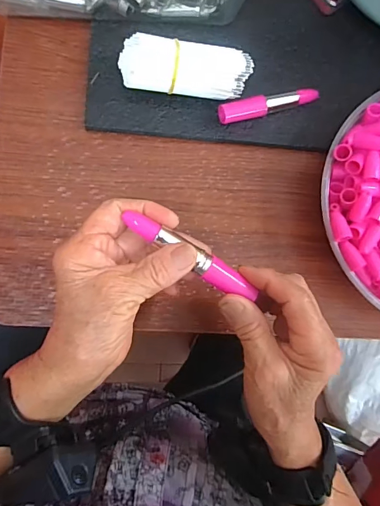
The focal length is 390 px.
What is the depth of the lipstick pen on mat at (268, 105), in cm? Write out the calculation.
Endpoints: (217, 115), (319, 94)
Actual size ≈ 9.7 cm
Size in the image = √((319 − 217)² + (115 − 94)²) = 104 px
Depth = focal length × actual size / size in the image = 390 × 9.7 / 104 = 36.4 cm
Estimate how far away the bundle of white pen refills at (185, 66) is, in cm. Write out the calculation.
Endpoints: (118, 57), (248, 79)
Actual size ≈ 11.6 cm
Size in the image = √((248 − 118)² + (79 − 57)²) = 132 px
Depth = focal length × actual size / size in the image = 390 × 11.6 / 132 = 34.3 cm
